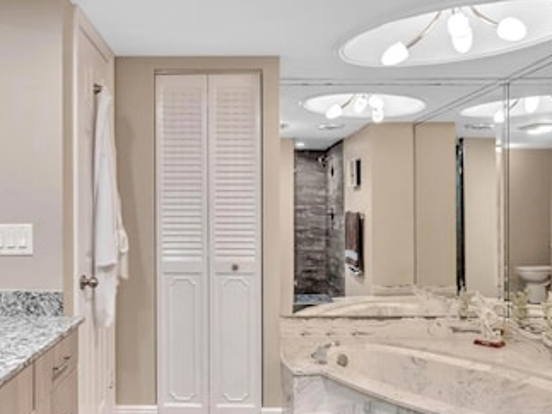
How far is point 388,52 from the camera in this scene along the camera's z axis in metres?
2.94

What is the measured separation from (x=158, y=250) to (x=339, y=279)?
1.44 meters

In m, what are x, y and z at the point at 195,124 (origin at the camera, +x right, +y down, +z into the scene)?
(-0.50, -0.50, 3.25)

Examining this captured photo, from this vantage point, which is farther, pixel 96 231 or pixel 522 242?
pixel 522 242

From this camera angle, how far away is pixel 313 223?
3.96m

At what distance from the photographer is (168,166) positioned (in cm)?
323

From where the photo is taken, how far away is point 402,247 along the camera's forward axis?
158 inches

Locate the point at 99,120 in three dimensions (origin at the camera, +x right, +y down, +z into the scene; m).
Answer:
(-0.90, -0.44, 2.65)

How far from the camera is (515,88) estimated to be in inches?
138

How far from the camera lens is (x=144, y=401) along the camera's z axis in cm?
318

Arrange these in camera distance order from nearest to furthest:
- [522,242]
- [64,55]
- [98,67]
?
[64,55] < [98,67] < [522,242]

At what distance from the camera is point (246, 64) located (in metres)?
3.24

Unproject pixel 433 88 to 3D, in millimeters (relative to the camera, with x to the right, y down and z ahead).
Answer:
(1016, -775, 3673)

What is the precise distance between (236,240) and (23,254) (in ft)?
4.43

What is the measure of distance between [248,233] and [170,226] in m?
0.48

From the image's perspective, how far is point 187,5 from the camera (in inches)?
96.1

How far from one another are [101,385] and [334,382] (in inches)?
50.0

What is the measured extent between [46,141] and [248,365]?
1.81m

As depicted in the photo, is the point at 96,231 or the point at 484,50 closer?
the point at 96,231

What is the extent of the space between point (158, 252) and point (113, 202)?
63cm

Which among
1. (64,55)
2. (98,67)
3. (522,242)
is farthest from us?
(522,242)

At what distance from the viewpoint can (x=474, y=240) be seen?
12.2 feet
